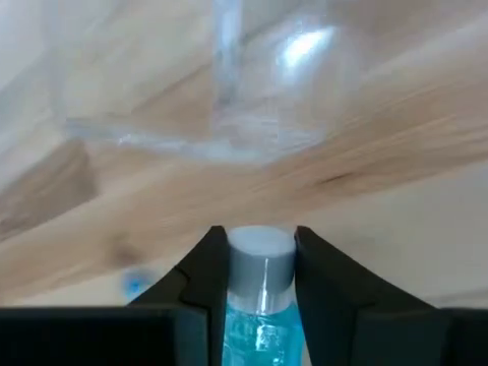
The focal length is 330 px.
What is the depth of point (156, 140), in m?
0.17
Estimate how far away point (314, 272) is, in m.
0.08
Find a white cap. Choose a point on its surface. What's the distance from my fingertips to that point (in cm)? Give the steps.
Where the fingertips would meet: pixel (260, 240), depth ≈ 10.9 cm
White cap: pixel (263, 247), depth ≈ 9.1 cm
Forward = object depth - fingertip depth = 9.1 - 10.9 = -1.8 cm
Right of the fingertips ≈ -0.1 cm
Down from the fingertips ≈ -0.1 cm
Straight-line distance = √(forward² + right² + down²) = √((-1.8)² + (-0.1)² + (-0.1)²) = 1.8 cm
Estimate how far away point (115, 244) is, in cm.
19.3
